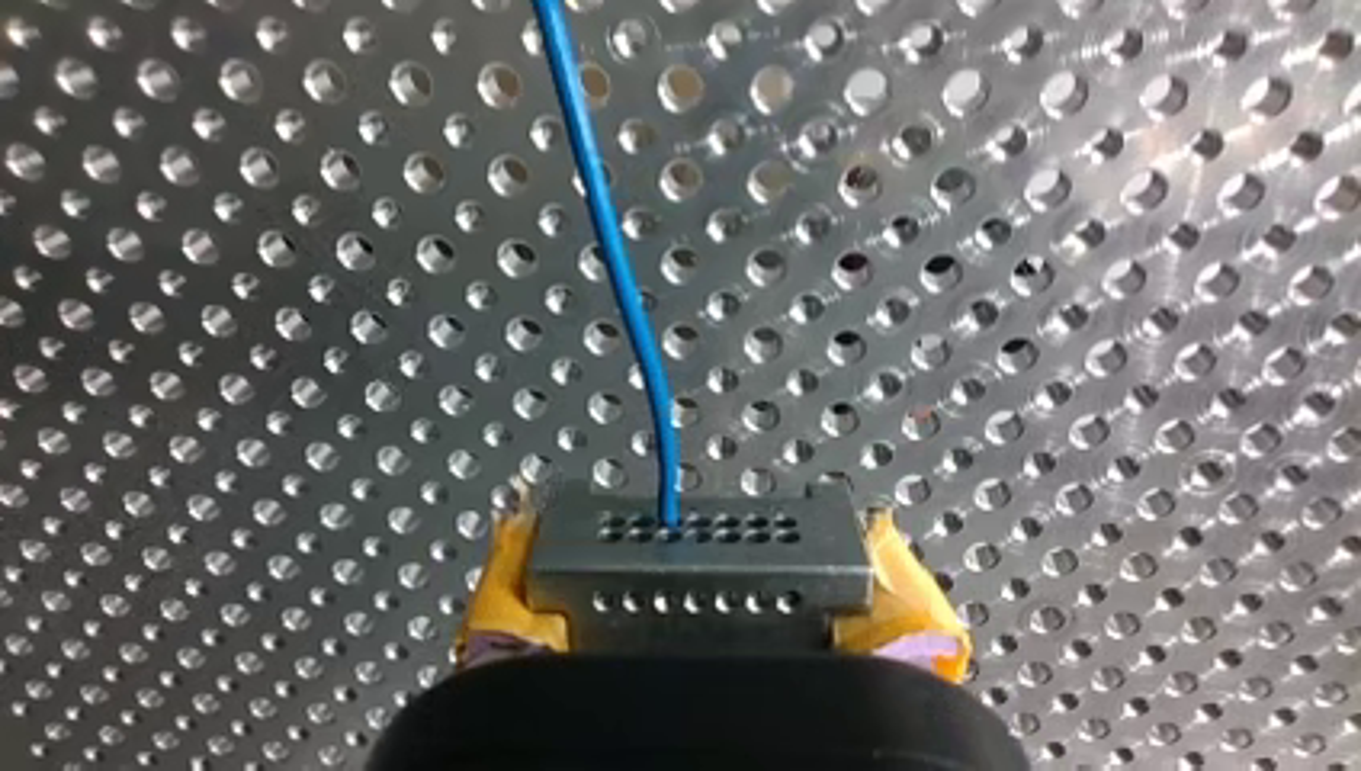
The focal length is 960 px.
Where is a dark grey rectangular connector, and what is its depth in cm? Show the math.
Pixel: (730, 586)
Edges: (531, 566), (868, 570)
Apparent size = √((868 − 531)² + (570 − 566)²) = 337 px
True size ≈ 4.0 cm
Depth = focal length × true size / apparent size = 960 × 4.0 / 337 = 11.4 cm
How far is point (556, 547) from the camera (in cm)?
12.0
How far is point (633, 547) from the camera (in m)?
0.12
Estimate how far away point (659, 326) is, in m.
0.24
